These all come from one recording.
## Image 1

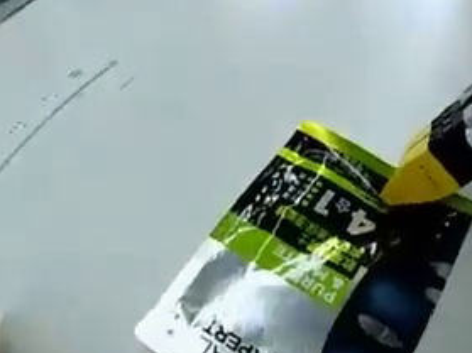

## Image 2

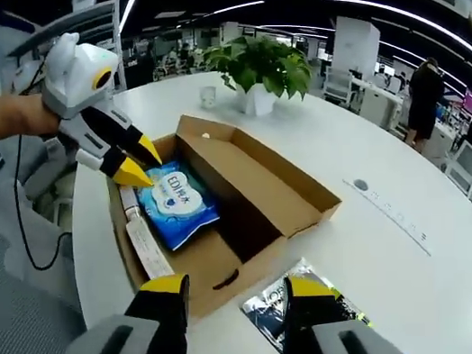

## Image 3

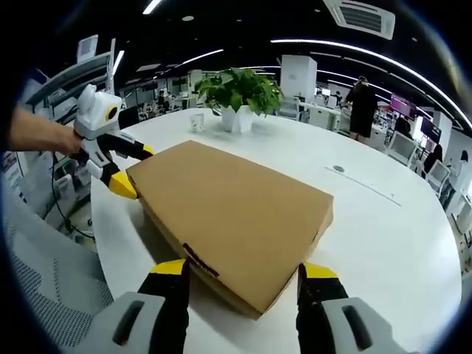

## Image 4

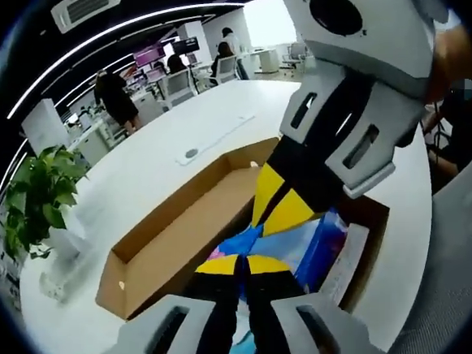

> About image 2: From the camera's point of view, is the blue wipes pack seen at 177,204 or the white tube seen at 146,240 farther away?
The blue wipes pack is farther.
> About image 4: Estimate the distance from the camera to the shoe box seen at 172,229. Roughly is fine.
Maybe 268 millimeters.
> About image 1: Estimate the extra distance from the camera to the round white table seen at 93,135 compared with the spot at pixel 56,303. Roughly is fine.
89 millimeters farther.
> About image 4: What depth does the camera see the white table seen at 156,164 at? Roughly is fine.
It's roughly 495 millimeters from the lens.
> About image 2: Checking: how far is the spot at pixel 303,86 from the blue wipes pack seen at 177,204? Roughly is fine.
It's about 529 millimeters.
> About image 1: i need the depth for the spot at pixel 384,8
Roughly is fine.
The depth is 362 millimeters.
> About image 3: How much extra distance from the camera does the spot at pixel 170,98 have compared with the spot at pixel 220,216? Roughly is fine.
It's 4345 millimeters deeper.
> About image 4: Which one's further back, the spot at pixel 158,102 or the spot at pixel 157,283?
The spot at pixel 158,102.
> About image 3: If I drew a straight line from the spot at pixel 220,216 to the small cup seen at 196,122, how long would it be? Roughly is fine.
I'd say 660 millimeters.
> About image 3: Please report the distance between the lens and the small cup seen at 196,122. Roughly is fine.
Estimated at 662 millimeters.
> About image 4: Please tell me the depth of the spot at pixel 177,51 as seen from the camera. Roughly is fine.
About 2801 millimeters.
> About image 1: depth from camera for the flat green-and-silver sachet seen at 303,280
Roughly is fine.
I'd say 169 millimeters.
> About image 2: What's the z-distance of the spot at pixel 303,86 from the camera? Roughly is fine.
The camera is 544 millimeters from the spot at pixel 303,86.
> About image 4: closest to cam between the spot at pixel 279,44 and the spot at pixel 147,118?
The spot at pixel 147,118 sits closer.
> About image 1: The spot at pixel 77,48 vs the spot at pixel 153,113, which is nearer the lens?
Should be the spot at pixel 153,113.
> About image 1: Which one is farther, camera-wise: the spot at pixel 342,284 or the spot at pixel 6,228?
Looks like the spot at pixel 6,228.
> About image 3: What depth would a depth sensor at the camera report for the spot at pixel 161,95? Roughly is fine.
Depth: 4610 millimeters.
